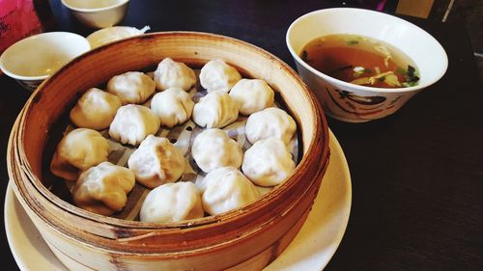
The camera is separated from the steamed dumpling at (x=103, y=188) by 356 millimetres.
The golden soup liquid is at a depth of 493 millimetres.
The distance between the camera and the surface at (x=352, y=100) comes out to 429 millimetres.
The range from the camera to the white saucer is 360 millimetres.
